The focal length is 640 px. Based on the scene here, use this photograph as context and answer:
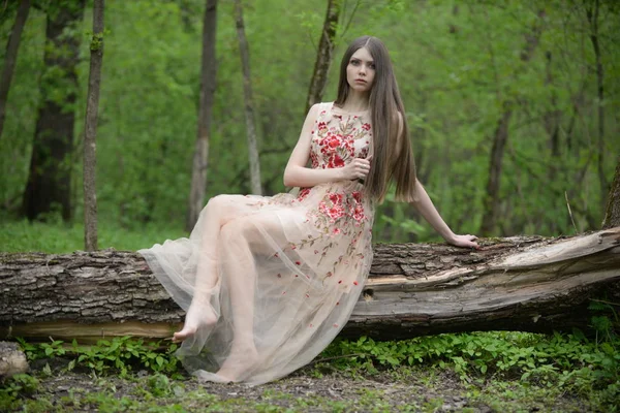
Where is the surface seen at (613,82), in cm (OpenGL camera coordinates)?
(455, 187, -962)

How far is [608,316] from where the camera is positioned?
441 centimetres

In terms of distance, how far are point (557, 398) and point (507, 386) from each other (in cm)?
30

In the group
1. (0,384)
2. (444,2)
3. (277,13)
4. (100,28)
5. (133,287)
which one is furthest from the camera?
(277,13)

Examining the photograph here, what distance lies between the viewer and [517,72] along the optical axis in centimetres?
1185

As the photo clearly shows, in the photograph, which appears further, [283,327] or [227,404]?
[283,327]

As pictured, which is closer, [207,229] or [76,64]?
[207,229]

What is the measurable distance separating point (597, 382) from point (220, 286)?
7.58 ft

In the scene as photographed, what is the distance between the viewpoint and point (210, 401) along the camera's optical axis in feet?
11.1

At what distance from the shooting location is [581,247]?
4.24 meters

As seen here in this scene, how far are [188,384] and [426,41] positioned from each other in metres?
11.7

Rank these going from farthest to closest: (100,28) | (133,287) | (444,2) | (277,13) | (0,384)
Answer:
(277,13) → (444,2) → (100,28) → (133,287) → (0,384)

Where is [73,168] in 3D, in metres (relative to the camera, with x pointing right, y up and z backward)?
(-4.51, 0.72, -12.27)

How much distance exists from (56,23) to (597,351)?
30.8ft

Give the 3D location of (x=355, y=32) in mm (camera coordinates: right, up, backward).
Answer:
(528, 1998, -7363)

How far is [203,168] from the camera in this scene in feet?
34.3

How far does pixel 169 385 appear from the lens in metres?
3.60

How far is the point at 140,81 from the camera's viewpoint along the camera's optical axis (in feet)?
48.0

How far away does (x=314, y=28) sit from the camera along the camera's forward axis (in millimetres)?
7004

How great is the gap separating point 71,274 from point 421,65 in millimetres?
12291

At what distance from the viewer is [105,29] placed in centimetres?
554

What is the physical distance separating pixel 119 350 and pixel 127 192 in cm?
1149

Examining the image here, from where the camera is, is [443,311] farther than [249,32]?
No
